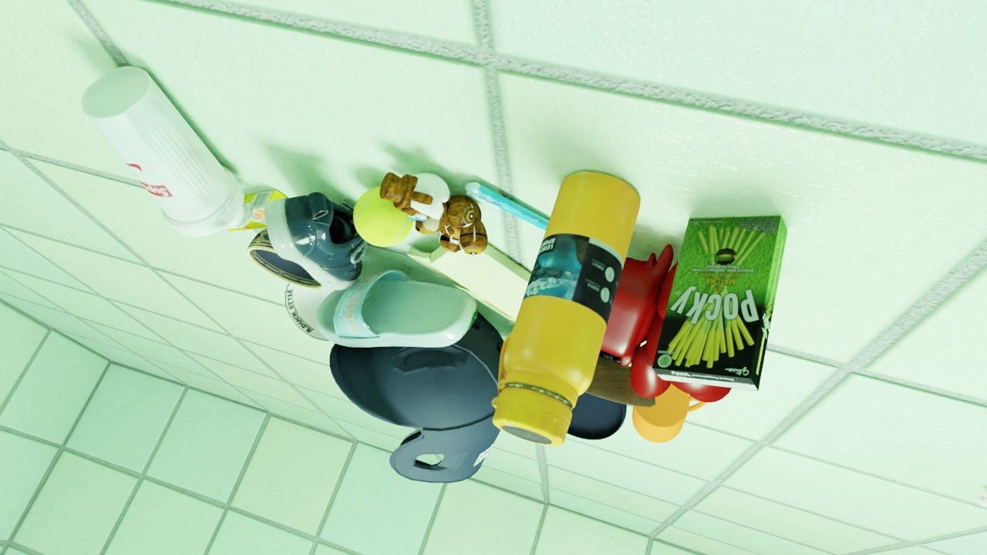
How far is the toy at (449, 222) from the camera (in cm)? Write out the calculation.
Opposite edges: (384, 176), (487, 245)
True size parallel to the image plane ≈ 12.6 cm
Size in pixels = sqrt((487 - 384)^2 + (245 - 176)^2) = 124 px
Focal length ≈ 710 px
Depth = focal length * true size / size in pixels = 710 * 12.6 / 124 = 72.1 cm
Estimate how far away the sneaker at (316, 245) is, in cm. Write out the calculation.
Opposite edges: (270, 241), (365, 241)
True size parallel to the image plane ≈ 11.5 cm
Size in pixels = 365 - 270 = 95 px
Depth = focal length * true size / size in pixels = 710 * 11.5 / 95 = 85.9 cm
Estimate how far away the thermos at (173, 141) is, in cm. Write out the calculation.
Opposite edges: (104, 74), (226, 229)
True size parallel to the image plane ≈ 22.2 cm
Size in pixels = sqrt((226 - 104)^2 + (229 - 74)^2) = 197 px
Depth = focal length * true size / size in pixels = 710 * 22.2 / 197 = 80.0 cm
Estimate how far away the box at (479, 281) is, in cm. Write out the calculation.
Opposite edges: (410, 248), (517, 316)
True size parallel to the image plane ≈ 16.0 cm
Size in pixels = sqrt((517 - 410)^2 + (316 - 248)^2) = 127 px
Depth = focal length * true size / size in pixels = 710 * 16.0 / 127 = 89.4 cm
